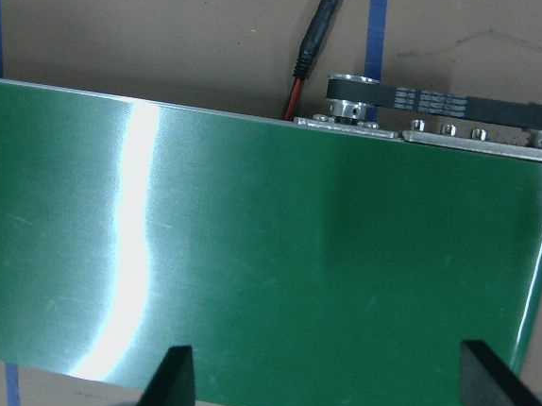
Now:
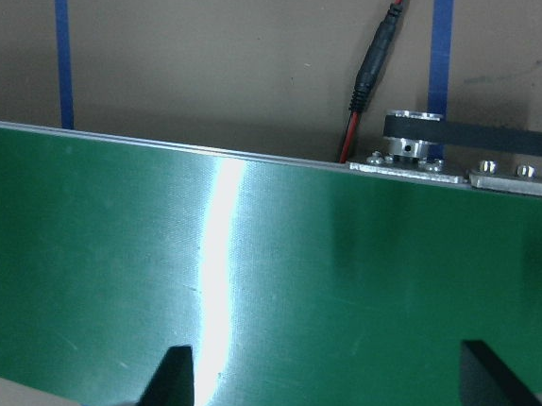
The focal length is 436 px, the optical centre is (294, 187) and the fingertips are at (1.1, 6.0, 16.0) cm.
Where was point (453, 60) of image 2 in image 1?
[387, 36]
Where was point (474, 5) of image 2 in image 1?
out of view
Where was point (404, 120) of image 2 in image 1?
[346, 83]
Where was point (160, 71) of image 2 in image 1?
[99, 28]
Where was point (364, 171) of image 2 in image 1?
[312, 126]
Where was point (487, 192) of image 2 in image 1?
[418, 145]
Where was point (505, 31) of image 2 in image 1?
[432, 12]
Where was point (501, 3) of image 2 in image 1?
out of view
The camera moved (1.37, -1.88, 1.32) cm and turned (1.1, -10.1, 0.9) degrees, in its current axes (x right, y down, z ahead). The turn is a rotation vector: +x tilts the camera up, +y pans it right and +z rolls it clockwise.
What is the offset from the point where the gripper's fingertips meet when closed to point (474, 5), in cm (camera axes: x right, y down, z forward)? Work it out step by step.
Match in image 1: out of view, so can't triangulate
Depth: about 23.0 cm
Right of the camera = (x - centre x) * depth / focal length = (474 - 294) * 23.0 / 436 = 9.5 cm
Down from the camera = (y - centre y) * depth / focal length = (5 - 187) * 23.0 / 436 = -9.6 cm
From the fingertips = (right, down, depth) - fingertips = (9.5, -9.6, 23.0) - (1.1, 6.0, 16.0) = (8.4, -15.6, 7.0) cm
Would closing now pinch that exact spot? no
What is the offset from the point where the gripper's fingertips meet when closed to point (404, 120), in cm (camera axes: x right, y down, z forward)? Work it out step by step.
Match in image 1: (346, 83)
Lens distortion: small
With the camera's turn undone = (346, 83) rotated by (-1.1, 10.1, -0.9) degrees = (424, 87)
Shift in y = 87 - 120 = -33 px
Pixels from centre = 87 - 187 = -100 px
Depth = (focal length * move down - pixels from centre * move ahead) / shift = (436 * (-1.88) - (-100) * 1.32) / (-33) = (-819.68 - (-132)) / (-33) = -687.68 / (-33) = 20.8 cm
Right of the camera = (x - centre x) * depth / focal length = (404 - 294) * 20.8 / 436 = 5.2 cm
Down from the camera = (y - centre y) * depth / focal length = (120 - 187) * 20.8 / 436 = -3.2 cm
From the fingertips = (right, down, depth) - fingertips = (5.2, -3.2, 20.8) - (1.1, 6.0, 16.0) = (4.1, -9.2, 4.8) cm
Would closing now pinch that exact spot? no
